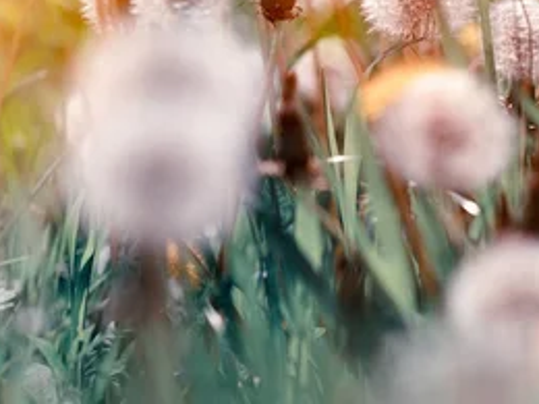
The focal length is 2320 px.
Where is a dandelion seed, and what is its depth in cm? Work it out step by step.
Location: (164, 131)
Opposite edges: (135, 241), (193, 30)
Apparent span = sqrt((193 - 135)**2 + (241 - 30)**2) = 219 px
Real span ~ 4.6 cm
Distance from the camera = focal length * real span / apparent span = 2320 * 4.6 / 219 = 48.7 cm
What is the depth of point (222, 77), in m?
0.490
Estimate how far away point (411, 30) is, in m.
0.566
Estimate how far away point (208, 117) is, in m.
0.481
